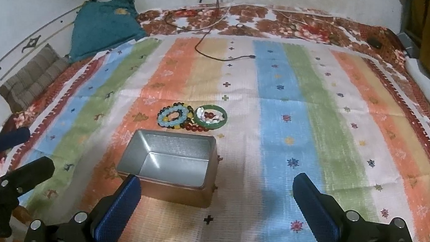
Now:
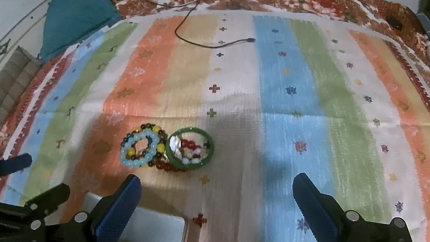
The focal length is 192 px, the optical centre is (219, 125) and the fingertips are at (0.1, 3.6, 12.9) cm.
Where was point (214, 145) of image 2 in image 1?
[227, 116]
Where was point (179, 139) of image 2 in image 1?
[203, 110]
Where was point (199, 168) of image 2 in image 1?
[217, 129]
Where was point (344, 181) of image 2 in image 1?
[320, 141]
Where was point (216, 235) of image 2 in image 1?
[229, 168]
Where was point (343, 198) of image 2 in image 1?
[321, 152]
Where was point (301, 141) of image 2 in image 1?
[287, 115]
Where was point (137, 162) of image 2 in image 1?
[172, 123]
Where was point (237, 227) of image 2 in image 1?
[244, 164]
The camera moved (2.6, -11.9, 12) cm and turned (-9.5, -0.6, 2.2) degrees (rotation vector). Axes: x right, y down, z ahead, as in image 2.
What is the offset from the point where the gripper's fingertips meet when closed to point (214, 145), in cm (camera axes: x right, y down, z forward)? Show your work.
In image 1: (227, 116)
Lens distortion: small
With the camera's turn undone = (227, 116) rotated by (9.5, 0.6, -2.2) degrees = (228, 83)
Parallax in y = 83 − 145 = -62 px
Pixels from centre = 83 − 125 = -42 px
Depth = (focal length × move down − pixels from centre × move ahead) ÷ parallax = (192 × (-11.9) − (-42) × 12) ÷ (-62) = (-2284.8 − (-504)) ÷ (-62) = -1780.8 ÷ (-62) = 28.7 cm
Right of the camera = (x − centre x) × depth ÷ focal length = (214 − 219) × 28.7 ÷ 192 = -0.7 cm
Down from the camera = (y − centre y) × depth ÷ focal length = (145 − 125) × 28.7 ÷ 192 = 3.0 cm
Offset = (right, down, depth) − fingertips = (-0.7, 3.0, 28.7) − (0.1, 3.6, 12.9) = (-0.8, -0.6, 15.8) cm
Is that point where the fingertips would close? no
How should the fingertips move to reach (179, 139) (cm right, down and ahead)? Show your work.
In image 1: (203, 110)
Lens distortion: small
With the camera's turn undone = (203, 110) rotated by (9.5, 0.6, -2.2) degrees = (203, 78)
Parallax in y = 78 − 139 = -61 px
Pixels from centre = 78 − 125 = -47 px
Depth = (focal length × move down − pixels from centre × move ahead) ÷ parallax = (192 × (-11.9) − (-47) × 12) ÷ (-61) = (-2284.8 − (-564)) ÷ (-61) = -1720.8 ÷ (-61) = 28.2 cm
Right of the camera ≈ -6.1 cm
Down from the camera ≈ 2.1 cm
Offset = (right, down, depth) − fingertips = (-6.1, 2.1, 28.2) − (0.1, 3.6, 12.9) = (-6.2, -1.5, 15.3) cm
Is that point where the fingertips would close? no
